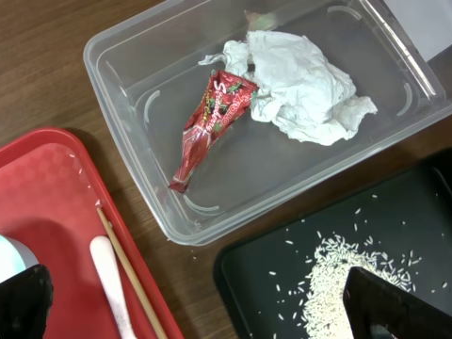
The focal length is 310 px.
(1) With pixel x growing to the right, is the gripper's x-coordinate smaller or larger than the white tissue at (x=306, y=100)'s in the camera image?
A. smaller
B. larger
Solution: A
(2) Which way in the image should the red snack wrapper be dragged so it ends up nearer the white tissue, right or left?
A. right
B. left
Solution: A
